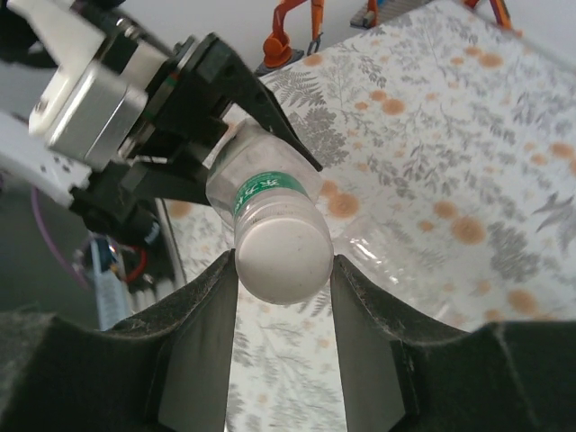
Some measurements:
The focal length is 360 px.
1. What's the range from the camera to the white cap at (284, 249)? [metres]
0.135m
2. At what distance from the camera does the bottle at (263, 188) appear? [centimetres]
16.1cm
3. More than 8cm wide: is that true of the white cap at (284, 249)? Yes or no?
No
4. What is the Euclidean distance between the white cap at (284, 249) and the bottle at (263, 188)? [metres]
0.038m
